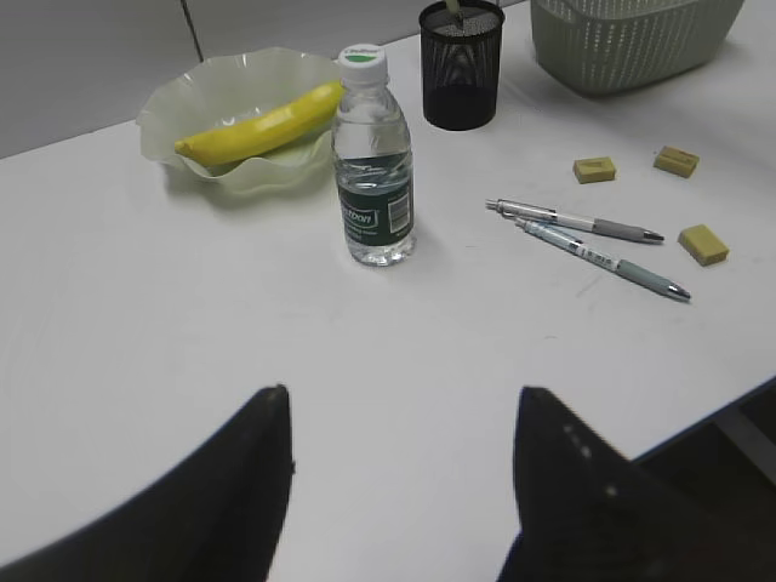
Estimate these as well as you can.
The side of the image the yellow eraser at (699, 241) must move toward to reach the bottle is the left.
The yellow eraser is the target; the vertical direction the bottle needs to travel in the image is down.
